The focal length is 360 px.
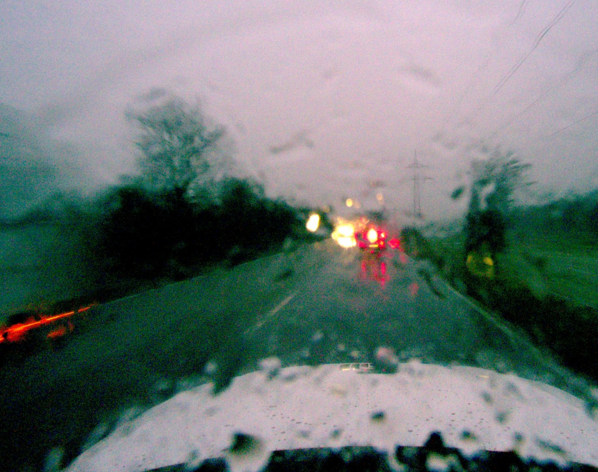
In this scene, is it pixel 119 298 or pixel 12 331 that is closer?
pixel 12 331

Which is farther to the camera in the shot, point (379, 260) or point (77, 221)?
point (379, 260)

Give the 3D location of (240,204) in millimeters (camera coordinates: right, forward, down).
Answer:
(-4504, 32026, -2660)

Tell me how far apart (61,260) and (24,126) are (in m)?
1.29

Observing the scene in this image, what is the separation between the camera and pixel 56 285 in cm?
412

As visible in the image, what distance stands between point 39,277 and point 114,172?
1616 millimetres

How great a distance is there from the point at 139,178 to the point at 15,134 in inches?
56.7

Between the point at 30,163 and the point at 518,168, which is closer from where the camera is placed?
the point at 30,163

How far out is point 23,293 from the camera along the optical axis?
3.76 meters

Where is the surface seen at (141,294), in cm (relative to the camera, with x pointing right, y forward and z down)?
(-196, 524, 74)

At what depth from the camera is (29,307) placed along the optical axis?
12.5ft

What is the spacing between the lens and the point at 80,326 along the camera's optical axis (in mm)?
4349

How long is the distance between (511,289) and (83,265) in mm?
7523

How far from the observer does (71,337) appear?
4.30 meters

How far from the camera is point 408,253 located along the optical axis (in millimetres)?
19707

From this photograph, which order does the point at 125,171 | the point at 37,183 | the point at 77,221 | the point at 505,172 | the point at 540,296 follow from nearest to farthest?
1. the point at 37,183
2. the point at 77,221
3. the point at 125,171
4. the point at 540,296
5. the point at 505,172

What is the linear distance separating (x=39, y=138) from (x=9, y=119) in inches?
12.3

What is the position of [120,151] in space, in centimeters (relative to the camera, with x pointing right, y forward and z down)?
(-220, 514, -108)

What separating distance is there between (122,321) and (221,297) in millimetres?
3408

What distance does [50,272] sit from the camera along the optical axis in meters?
4.05

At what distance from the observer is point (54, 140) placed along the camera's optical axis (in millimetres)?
4187

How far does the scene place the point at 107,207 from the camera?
4.86 meters

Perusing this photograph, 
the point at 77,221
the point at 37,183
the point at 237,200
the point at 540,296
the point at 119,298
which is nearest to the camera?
the point at 37,183
